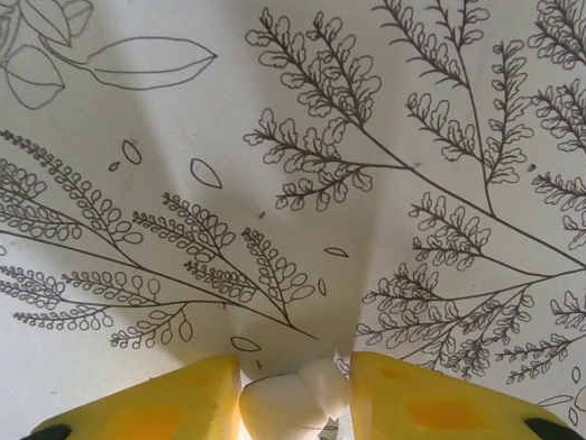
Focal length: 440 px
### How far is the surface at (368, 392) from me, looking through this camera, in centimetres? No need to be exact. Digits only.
8

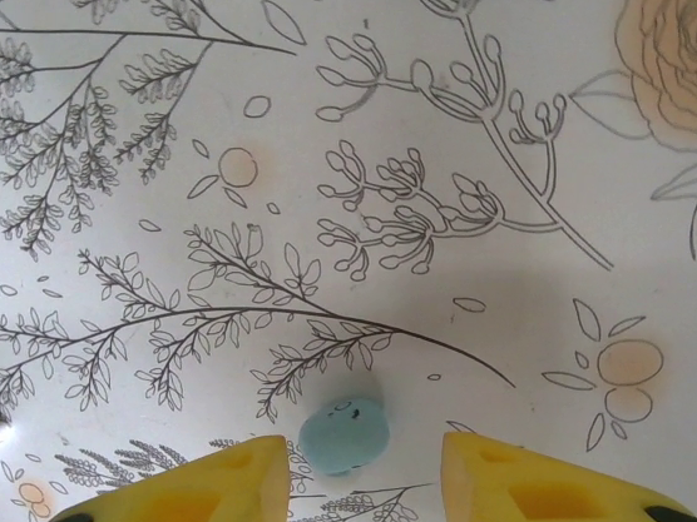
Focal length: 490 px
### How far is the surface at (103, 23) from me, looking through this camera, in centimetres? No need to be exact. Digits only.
11

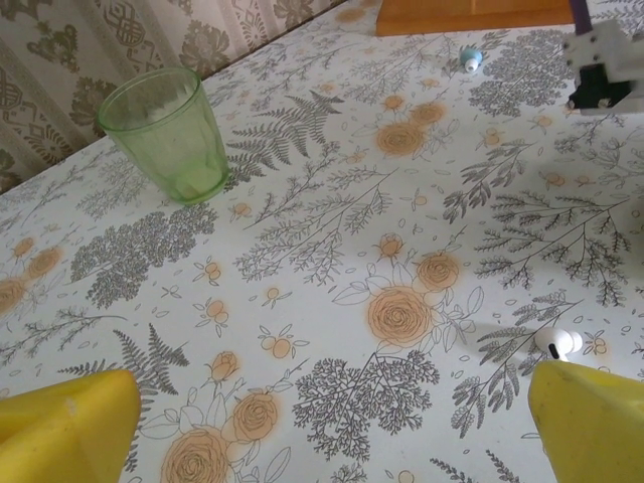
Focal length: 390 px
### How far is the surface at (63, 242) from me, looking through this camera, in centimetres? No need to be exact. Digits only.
36

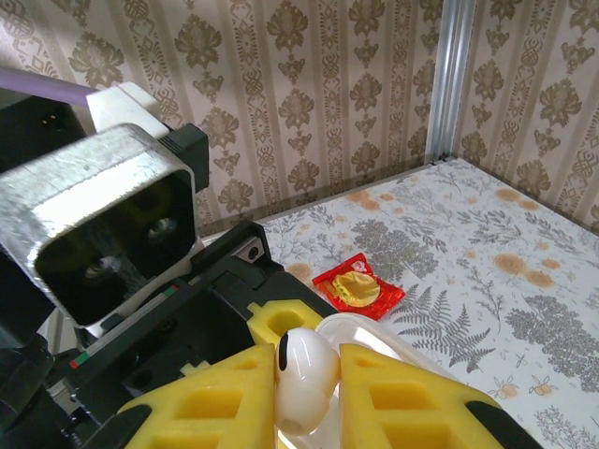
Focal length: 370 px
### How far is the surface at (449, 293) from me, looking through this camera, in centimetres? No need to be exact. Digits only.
49

